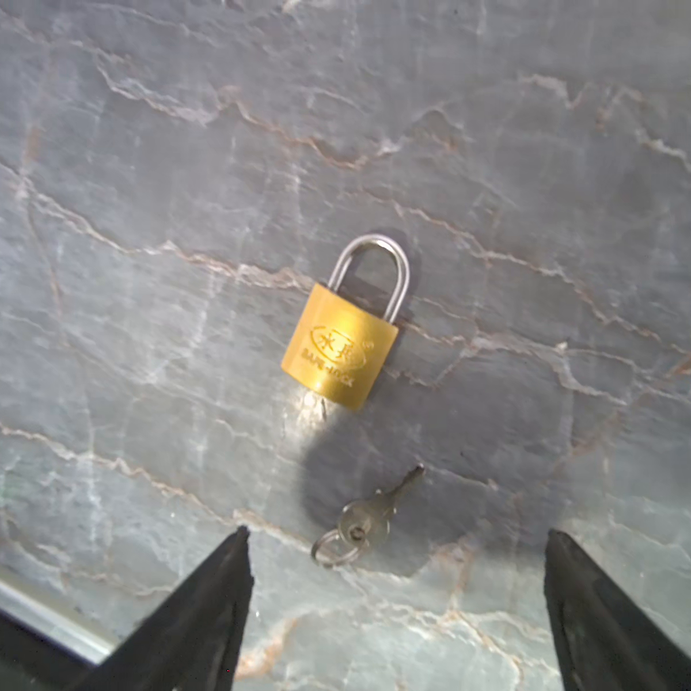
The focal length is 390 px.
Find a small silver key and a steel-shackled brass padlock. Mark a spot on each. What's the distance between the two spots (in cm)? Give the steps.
Small silver key: at (362, 531), depth ≈ 11.7 cm
Steel-shackled brass padlock: at (342, 339), depth ≈ 10.0 cm
Difference in the image plane ≈ 5.5 cm
Depth difference = 11.7 - 10.0 = 1.7 cm
Distance = sqrt(difference in the image plane^2 + depth difference^2) = sqrt(5.5^2 + 1.7^2) = 5.8 cm
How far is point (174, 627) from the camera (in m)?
0.071
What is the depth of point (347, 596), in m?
0.121
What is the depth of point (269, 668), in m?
0.127
